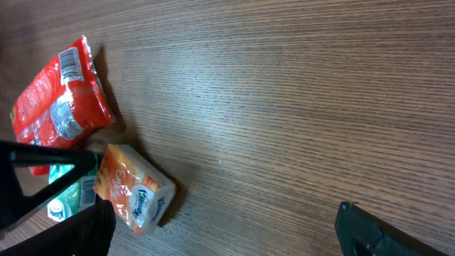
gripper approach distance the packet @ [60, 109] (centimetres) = 15.1
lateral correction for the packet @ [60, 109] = left
